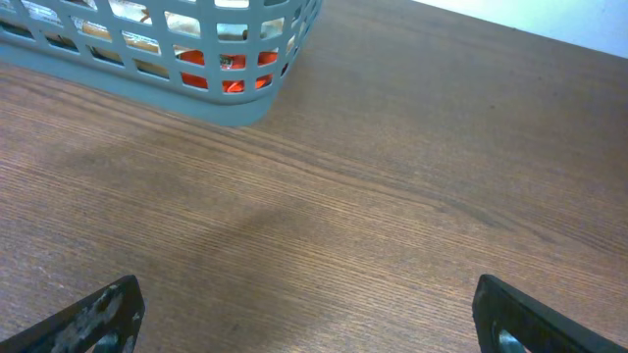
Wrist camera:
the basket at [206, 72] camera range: 8.8 inches.
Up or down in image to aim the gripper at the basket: Up.
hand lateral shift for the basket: Left by 2.9 inches.
